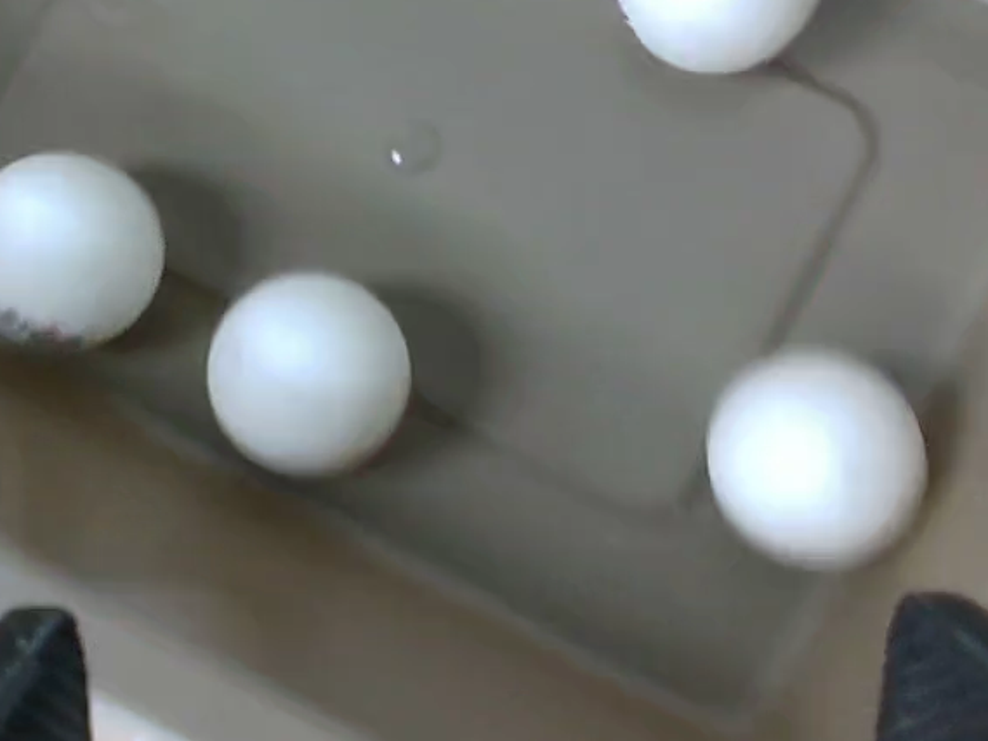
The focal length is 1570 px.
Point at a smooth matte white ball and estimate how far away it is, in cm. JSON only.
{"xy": [309, 368], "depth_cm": 28.9}
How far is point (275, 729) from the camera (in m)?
0.235
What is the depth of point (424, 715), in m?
0.254
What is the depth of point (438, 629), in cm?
30.2
